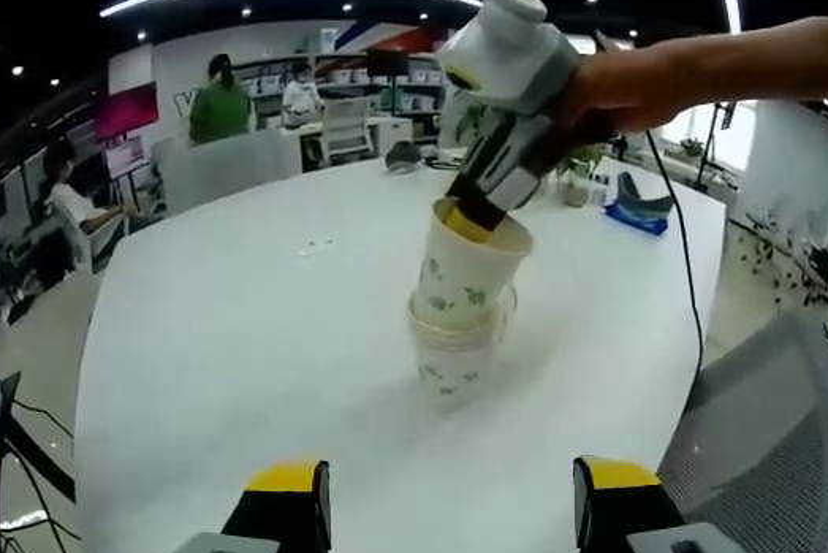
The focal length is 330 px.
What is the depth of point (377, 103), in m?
3.289
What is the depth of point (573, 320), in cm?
42.5
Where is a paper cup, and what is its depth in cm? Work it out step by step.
Position in the image: (464, 274)
Edges: (424, 258), (512, 276)
Size in pixels = √((512 - 424)² + (276 - 258)²) = 90 px
Real size ≈ 6.3 cm
Depth = focal length · real size / size in pixels = 330 · 6.3 / 90 = 23.1 cm
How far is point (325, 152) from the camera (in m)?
2.495
